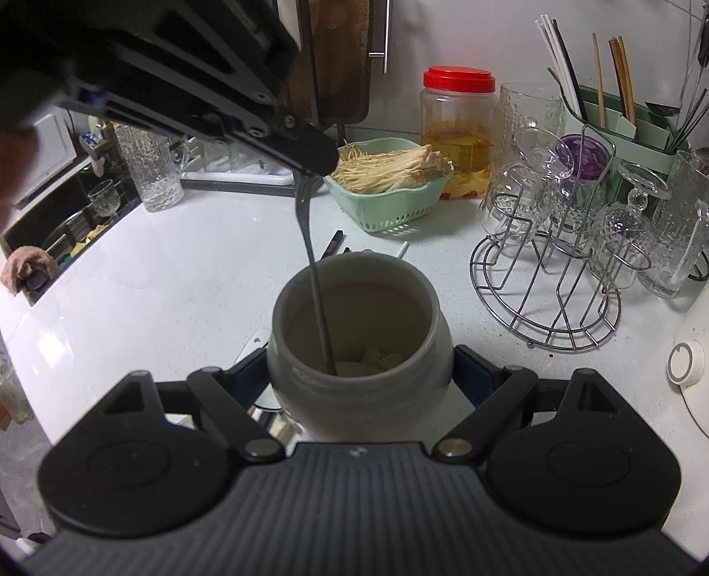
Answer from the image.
Looking at this photo, what's the depth of the spot at pixel (183,477)?
A) 3.5 inches
B) 0.8 inches
C) 1.7 inches
D) 0.4 inches
C)

which is deeper the spot at pixel (448,420) or the spot at pixel (564,145)
A) the spot at pixel (564,145)
B) the spot at pixel (448,420)
A)

Guess how far the spot at pixel (593,248) is from the lens.
A) 6.8 inches
B) 15.8 inches
C) 10.4 inches
D) 24.2 inches
C)

Can you tell how far the spot at pixel (593,353) is from the camera?
A) 9.1 inches
B) 6.0 inches
A)

